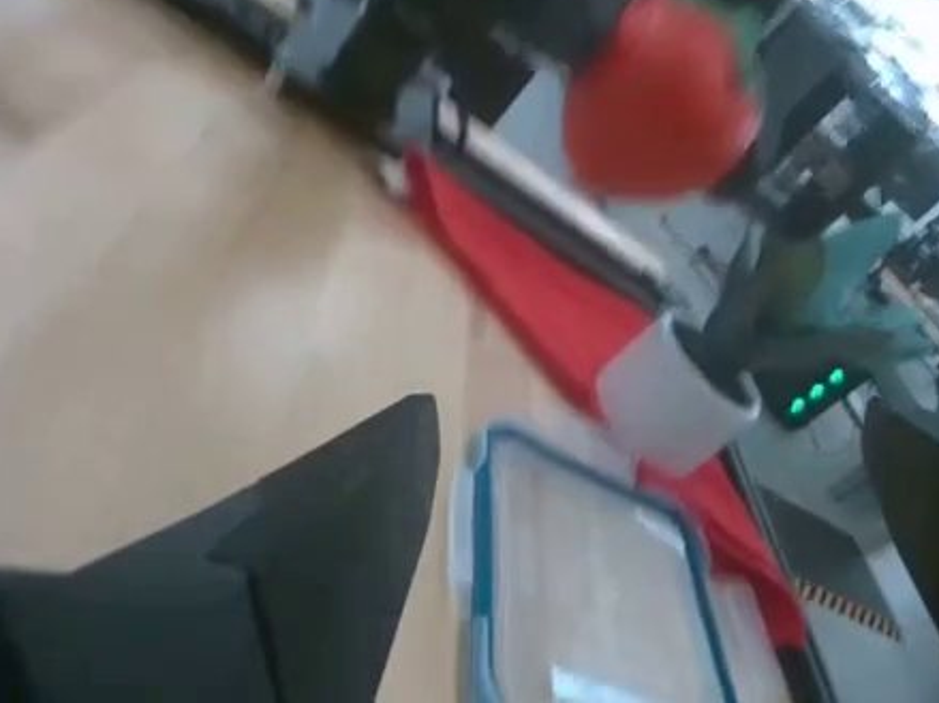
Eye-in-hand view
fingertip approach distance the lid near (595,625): 170 mm
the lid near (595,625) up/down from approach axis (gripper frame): down by 206 mm
